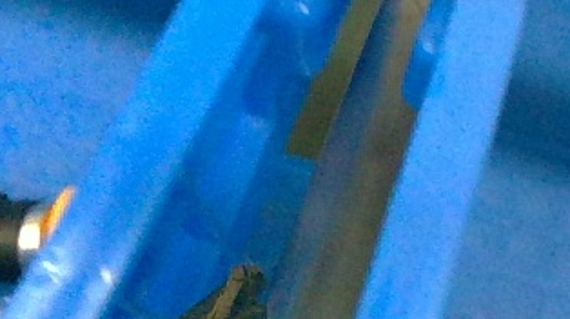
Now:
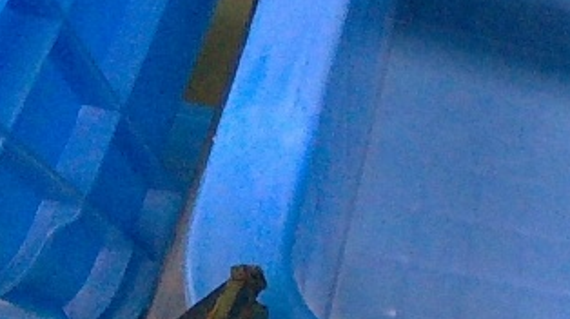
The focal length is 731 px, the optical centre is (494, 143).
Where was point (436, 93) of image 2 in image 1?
[508, 202]
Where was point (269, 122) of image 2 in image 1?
out of view
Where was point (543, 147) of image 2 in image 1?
out of view
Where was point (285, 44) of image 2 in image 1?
[409, 271]
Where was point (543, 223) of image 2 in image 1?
out of view
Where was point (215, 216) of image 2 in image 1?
out of view
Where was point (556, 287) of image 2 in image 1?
out of view
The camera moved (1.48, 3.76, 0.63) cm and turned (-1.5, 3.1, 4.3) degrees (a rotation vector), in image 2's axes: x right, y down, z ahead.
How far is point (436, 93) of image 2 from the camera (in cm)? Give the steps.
In image 1: (508, 202)
Lens distortion: small
Without the rotation = (508, 202) rotated by (1.5, -3.1, -4.3) degrees = (472, 183)
Shift in y = 183 - 93 = 90 px
Pixels from centre = 183 - 143 = 40 px
Depth = (focal length * move down - pixels from centre * move ahead) / shift = (731 * 3.76 - 40 * 0.63) / 90 = (2748.56 - 25.2) / 90 = 2723.36 / 90 = 30.3 cm
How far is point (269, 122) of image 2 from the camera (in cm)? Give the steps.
In image 1: out of view, so can't triangulate
Depth by eye ~ 11.8 cm
